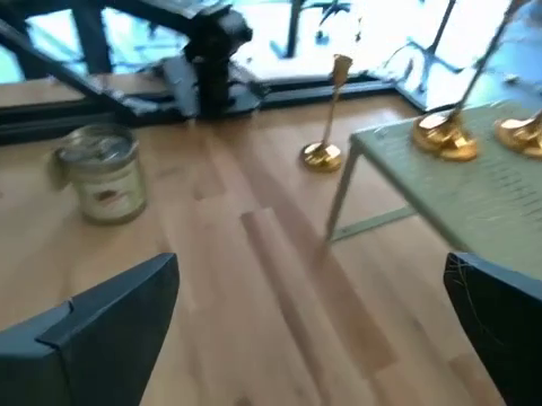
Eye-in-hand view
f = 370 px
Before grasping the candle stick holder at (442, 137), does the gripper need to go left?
nope

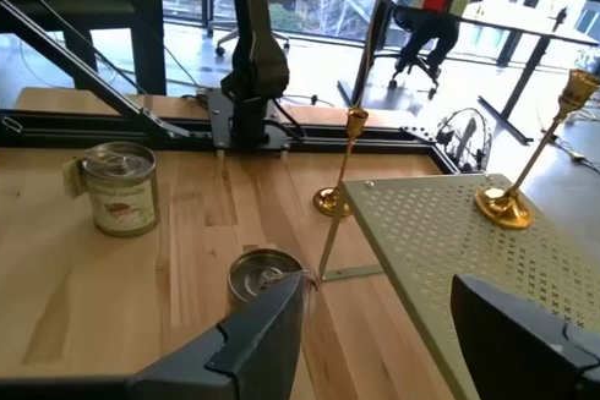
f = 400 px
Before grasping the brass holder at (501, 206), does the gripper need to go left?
nope

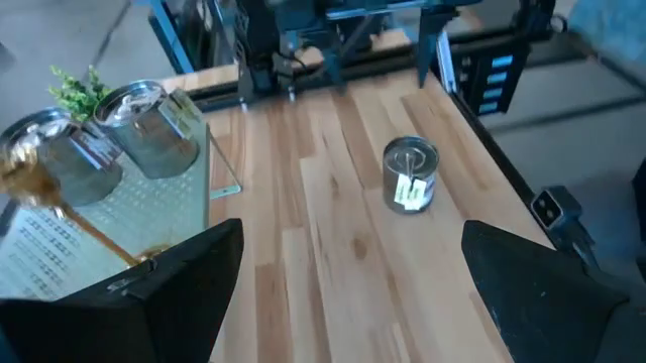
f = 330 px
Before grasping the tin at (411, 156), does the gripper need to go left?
nope

